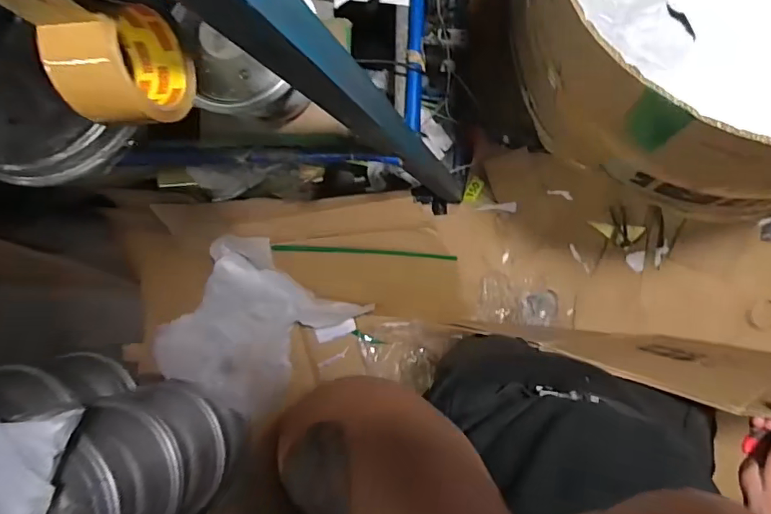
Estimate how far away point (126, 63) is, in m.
0.347
